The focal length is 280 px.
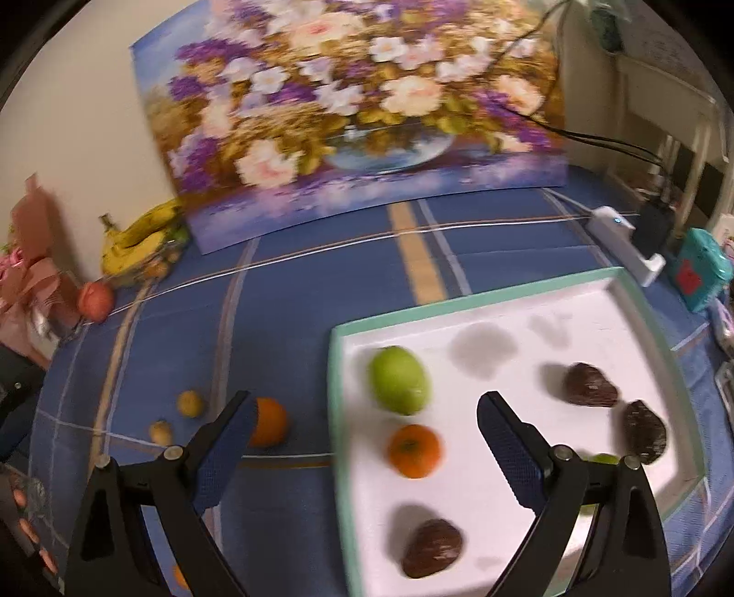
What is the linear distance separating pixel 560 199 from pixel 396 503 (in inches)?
16.96

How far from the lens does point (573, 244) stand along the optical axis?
0.866ft

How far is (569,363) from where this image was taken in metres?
0.187

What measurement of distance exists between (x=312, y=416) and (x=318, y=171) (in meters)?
0.287

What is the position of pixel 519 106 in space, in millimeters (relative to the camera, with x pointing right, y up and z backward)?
(208, 282, -259)

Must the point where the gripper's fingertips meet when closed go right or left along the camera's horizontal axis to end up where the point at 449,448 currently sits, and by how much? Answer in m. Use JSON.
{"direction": "right", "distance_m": 0.057}

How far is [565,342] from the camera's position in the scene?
0.198m

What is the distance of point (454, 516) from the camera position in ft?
0.476

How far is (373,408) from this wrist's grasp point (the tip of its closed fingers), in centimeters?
8.0

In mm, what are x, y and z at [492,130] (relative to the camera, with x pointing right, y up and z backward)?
(168, 246, -288)

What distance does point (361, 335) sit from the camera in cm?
22.7

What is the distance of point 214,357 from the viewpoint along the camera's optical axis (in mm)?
259

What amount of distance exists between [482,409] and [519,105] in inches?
15.40

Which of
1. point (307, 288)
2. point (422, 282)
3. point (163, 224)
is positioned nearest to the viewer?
point (422, 282)

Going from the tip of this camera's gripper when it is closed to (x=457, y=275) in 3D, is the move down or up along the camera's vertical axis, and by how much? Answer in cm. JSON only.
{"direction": "up", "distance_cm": 7.4}

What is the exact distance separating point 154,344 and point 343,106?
0.378m

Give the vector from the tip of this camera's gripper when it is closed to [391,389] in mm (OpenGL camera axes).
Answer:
(16, -11, -48)

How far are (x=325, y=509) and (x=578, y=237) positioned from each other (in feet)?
1.281

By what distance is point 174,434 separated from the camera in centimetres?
21.3

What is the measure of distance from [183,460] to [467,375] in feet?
0.632

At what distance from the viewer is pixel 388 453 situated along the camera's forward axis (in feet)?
0.537

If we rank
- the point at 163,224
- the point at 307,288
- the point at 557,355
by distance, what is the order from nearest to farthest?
the point at 557,355
the point at 307,288
the point at 163,224

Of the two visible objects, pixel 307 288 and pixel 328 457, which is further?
pixel 307 288

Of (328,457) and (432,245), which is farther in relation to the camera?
(432,245)

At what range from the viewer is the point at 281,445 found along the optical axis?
198 millimetres

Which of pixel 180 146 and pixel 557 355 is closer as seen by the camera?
pixel 557 355

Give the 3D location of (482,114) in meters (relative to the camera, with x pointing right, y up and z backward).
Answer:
(0.151, 0.260, -0.274)
